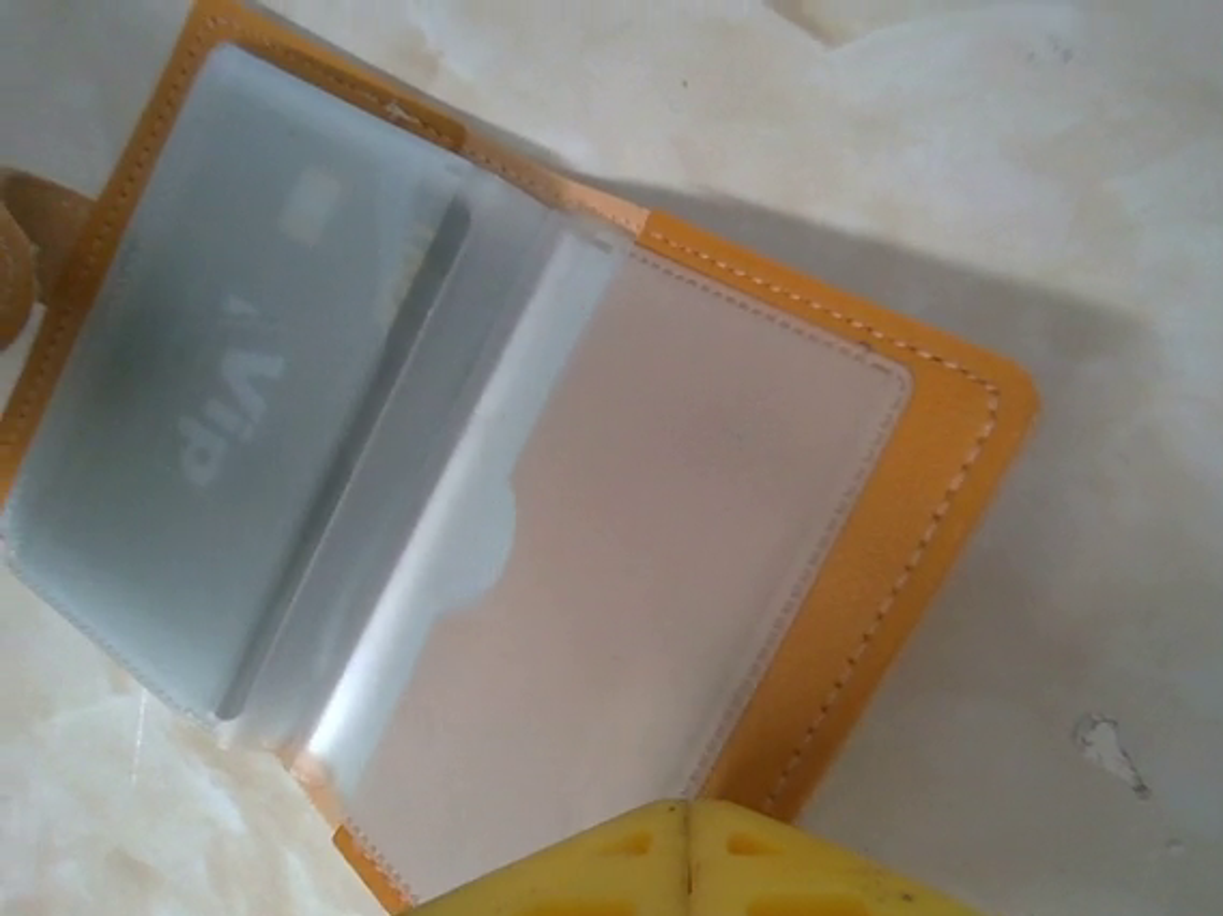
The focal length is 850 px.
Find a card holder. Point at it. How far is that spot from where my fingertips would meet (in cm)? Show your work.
Where the fingertips would meet: pixel (693, 844), depth ≈ 9.3 cm
Card holder: pixel (632, 495), depth ≈ 10.5 cm
Forward = object depth - fingertip depth = 10.5 - 9.3 = 1.2 cm
Right of the fingertips ≈ -0.7 cm
Down from the fingertips ≈ -3.9 cm
Straight-line distance = √(forward² + right² + down²) = √(1.2² + (-0.7)² + (-3.9)²) = 4.1 cm
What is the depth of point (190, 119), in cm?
13.8
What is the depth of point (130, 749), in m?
0.151
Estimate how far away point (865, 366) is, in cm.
9.2
